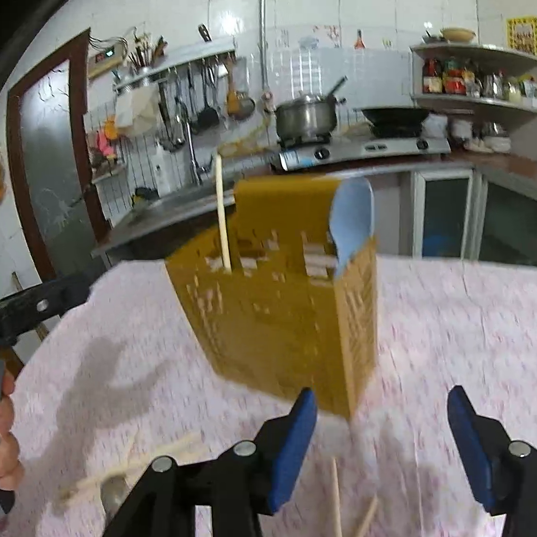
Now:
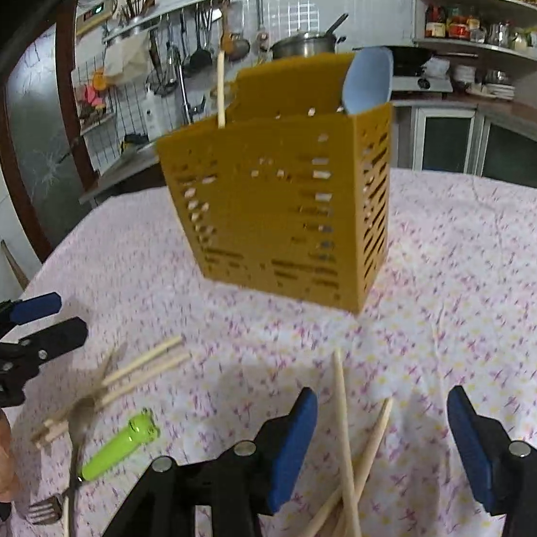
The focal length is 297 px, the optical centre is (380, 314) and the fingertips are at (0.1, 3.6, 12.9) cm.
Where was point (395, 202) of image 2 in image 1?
[388, 303]
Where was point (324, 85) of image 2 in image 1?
[314, 214]
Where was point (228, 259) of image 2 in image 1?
[237, 368]
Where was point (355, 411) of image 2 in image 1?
[347, 505]
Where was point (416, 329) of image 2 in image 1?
[400, 437]
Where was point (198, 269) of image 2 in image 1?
[210, 366]
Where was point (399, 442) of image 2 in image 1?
[382, 532]
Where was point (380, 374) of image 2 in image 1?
[368, 476]
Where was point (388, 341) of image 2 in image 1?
[375, 448]
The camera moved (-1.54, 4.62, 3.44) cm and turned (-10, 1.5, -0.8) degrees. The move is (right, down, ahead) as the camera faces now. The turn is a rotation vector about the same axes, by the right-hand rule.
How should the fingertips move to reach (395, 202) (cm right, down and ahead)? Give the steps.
Same point in image 1: (388, 303)
Lens distortion: too large to triangulate
Depth ≈ 30.0 cm
Right of the camera ≈ 1.5 cm
Down from the camera ≈ -11.8 cm
From the fingertips = (right, down, depth) - fingertips = (1.5, -11.8, 30.0) - (0.1, 3.6, 12.9) = (1.4, -15.4, 17.1) cm
Between the fingers? no
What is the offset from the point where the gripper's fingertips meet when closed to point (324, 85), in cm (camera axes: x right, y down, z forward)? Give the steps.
Same point in image 1: (314, 214)
Lens distortion: too large to triangulate
Depth ≈ 15.7 cm
Right of the camera ≈ -3.9 cm
Down from the camera ≈ -15.7 cm
From the fingertips = (right, down, depth) - fingertips = (-3.9, -15.7, 15.7) - (0.1, 3.6, 12.9) = (-4.0, -19.3, 2.8) cm
Between the fingers? no
